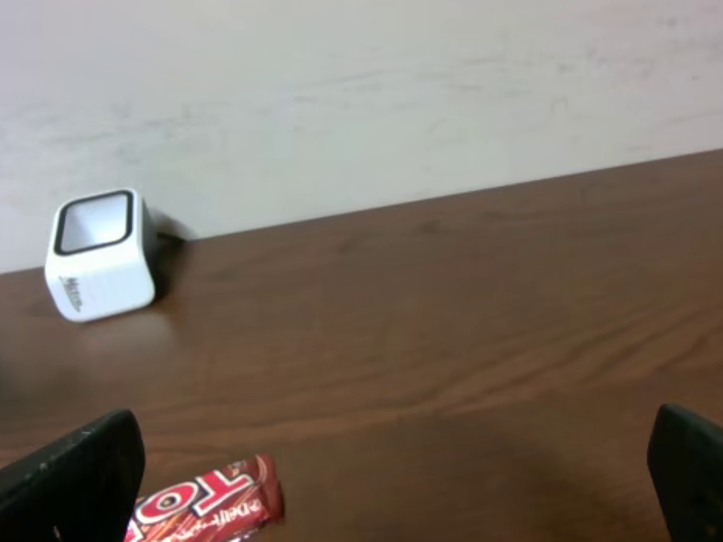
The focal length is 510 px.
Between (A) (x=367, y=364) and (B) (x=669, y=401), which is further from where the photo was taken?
(A) (x=367, y=364)

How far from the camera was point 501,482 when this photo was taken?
26.7 cm

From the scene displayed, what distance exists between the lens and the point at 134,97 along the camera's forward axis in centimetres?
52.9

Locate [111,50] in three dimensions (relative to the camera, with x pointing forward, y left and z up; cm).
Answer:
(50.7, 24.5, 21.7)

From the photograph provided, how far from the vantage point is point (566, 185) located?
58.1cm

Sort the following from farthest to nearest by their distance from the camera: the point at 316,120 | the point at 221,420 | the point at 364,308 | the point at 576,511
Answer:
the point at 316,120
the point at 364,308
the point at 221,420
the point at 576,511

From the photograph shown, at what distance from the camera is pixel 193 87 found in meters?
0.528

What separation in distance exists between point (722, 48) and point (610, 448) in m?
0.515

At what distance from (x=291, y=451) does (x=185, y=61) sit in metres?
0.403

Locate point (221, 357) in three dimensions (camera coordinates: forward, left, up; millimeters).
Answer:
(404, 110, -69)

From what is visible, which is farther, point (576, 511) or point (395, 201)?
point (395, 201)

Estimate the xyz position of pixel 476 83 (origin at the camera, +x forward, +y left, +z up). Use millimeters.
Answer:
(543, -126, 205)

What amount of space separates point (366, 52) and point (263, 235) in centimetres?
23.2

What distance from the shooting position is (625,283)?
1.316 ft

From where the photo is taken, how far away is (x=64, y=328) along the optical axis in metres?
0.487

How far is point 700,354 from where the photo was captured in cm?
32.0

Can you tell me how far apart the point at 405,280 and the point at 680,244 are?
9.82 inches

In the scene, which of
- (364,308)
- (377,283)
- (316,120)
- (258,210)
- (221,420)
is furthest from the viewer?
(258,210)

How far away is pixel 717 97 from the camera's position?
568 mm

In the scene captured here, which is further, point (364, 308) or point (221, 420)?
point (364, 308)

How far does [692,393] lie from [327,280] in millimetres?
306

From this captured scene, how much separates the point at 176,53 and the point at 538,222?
404 millimetres

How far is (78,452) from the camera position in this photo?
8.0cm
